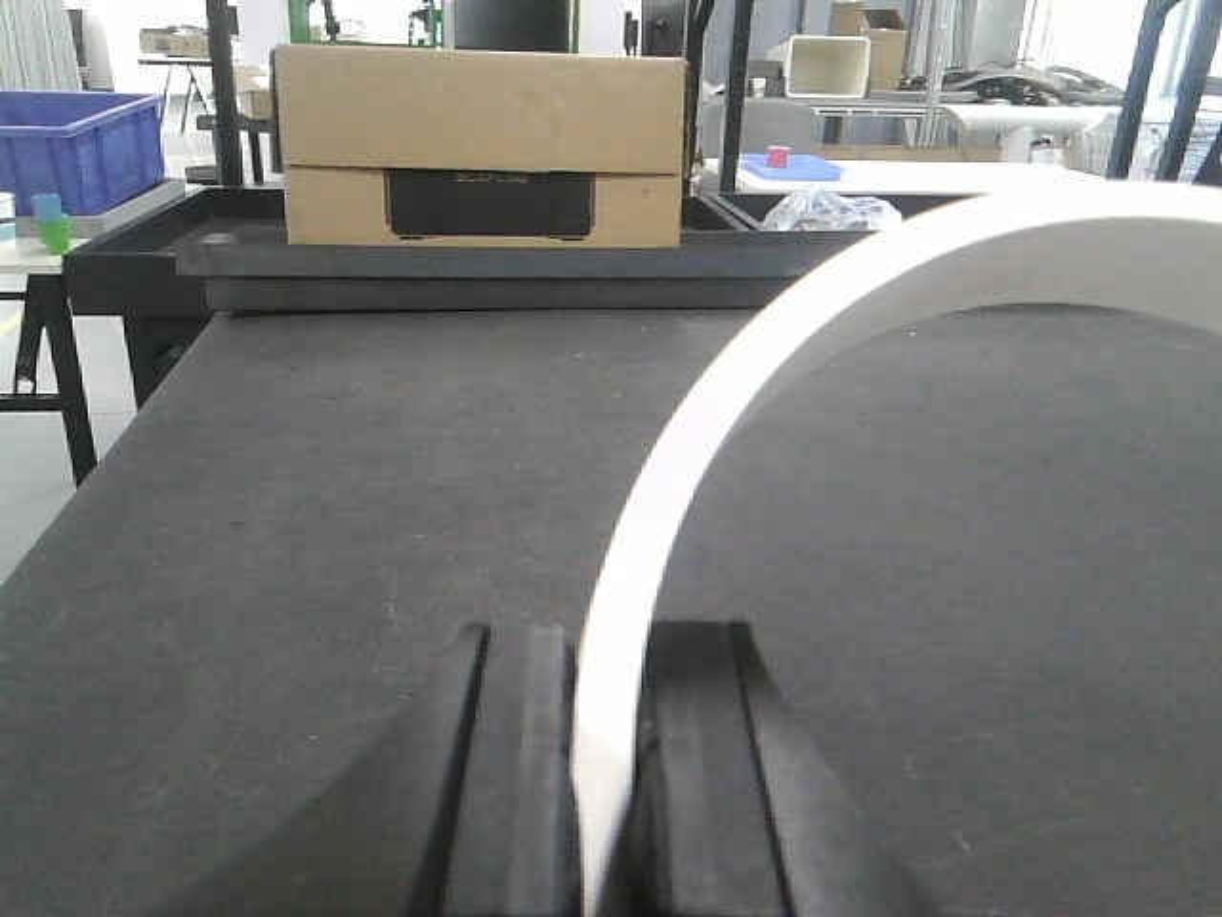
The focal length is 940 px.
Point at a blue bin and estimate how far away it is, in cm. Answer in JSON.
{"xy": [77, 144], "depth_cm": 155.0}
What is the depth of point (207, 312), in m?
1.482
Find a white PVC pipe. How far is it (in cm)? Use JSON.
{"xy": [764, 363], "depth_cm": 12.3}
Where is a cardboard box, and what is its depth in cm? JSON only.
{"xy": [478, 144], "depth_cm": 105.7}
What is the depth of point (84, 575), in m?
0.584
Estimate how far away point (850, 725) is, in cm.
46.5
